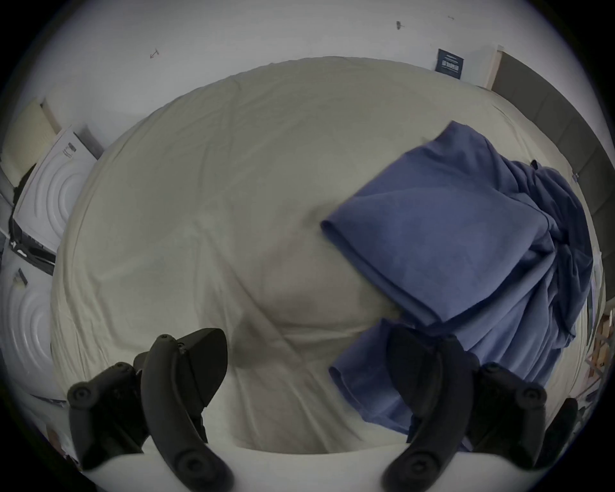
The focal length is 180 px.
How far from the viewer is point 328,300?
112mm

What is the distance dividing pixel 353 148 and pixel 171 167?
0.777 feet

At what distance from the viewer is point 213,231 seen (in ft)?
0.461

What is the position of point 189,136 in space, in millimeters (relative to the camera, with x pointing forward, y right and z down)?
(221, -193, -181)

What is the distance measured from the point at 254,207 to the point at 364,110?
0.660 feet

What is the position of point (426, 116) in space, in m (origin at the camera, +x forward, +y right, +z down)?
(0.185, 0.176, -0.193)

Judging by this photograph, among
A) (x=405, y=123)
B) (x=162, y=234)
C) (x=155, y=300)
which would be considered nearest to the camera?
(x=155, y=300)

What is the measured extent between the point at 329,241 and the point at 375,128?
15.5 centimetres

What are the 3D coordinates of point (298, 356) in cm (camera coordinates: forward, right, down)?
(10.1, -0.6, 6.9)

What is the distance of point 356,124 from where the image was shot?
179mm

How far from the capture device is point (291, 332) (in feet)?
0.351

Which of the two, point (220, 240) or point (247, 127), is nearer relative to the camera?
point (220, 240)

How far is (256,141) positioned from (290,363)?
0.217m

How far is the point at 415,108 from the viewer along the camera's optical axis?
0.644 ft

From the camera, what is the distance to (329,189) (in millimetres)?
143

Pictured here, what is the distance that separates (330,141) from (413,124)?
125 mm

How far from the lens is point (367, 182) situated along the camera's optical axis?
0.143m

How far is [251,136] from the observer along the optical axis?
188 millimetres

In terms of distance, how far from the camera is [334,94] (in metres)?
0.221

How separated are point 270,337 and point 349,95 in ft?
1.073

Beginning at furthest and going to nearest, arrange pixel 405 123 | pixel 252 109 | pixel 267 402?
pixel 252 109 > pixel 405 123 > pixel 267 402

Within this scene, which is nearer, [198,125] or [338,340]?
[338,340]

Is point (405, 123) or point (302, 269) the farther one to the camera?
point (405, 123)
